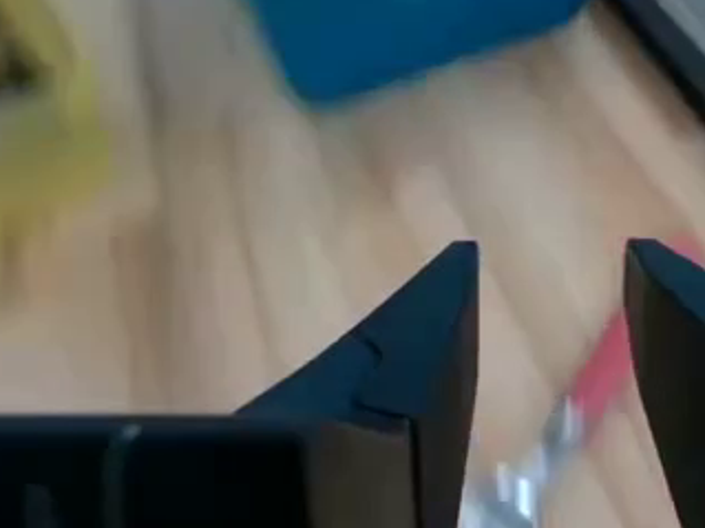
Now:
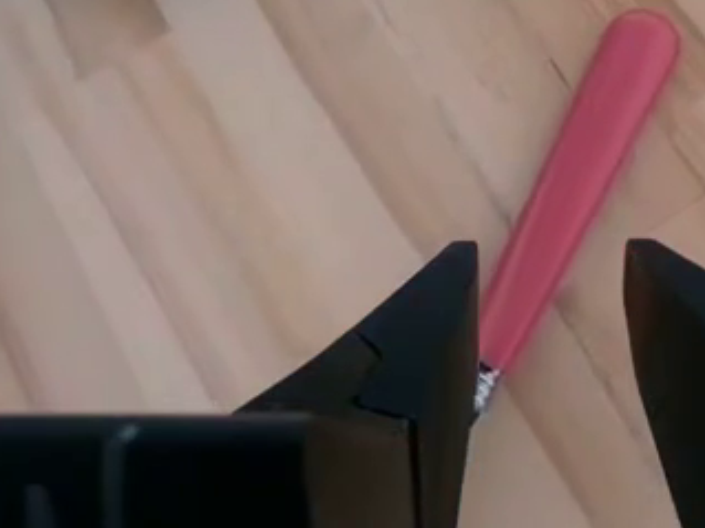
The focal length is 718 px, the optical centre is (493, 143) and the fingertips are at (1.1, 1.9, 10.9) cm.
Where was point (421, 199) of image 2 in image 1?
[543, 332]
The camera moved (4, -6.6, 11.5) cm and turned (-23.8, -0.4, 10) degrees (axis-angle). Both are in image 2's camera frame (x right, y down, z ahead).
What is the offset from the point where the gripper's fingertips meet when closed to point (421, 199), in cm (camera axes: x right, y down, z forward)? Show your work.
Match in image 1: (543, 332)
Lens distortion: small
Without the rotation = (543, 332) rotated by (23.8, 0.4, -10) degrees = (553, 18)
Shift in y = 18 - 199 = -181 px
Pixels from centre = 18 - 143 = -125 px
Depth = (focal length * move down - pixels from centre * move ahead) / shift = (718 * (-6.6) - (-125) * 11.5) / (-181) = (-4738.8 - (-1437.5)) / (-181) = -3301.3 / (-181) = 18.2 cm
Right of the camera = (x - centre x) * depth / focal length = (421 - 493) * 18.2 / 718 = -1.8 cm
Down from the camera = (y - centre y) * depth / focal length = (199 - 143) * 18.2 / 718 = 1.4 cm
From the fingertips = (right, down, depth) - fingertips = (-1.8, 1.4, 18.2) - (1.1, 1.9, 10.9) = (-2.9, -0.5, 7.3) cm
Between the fingers? no
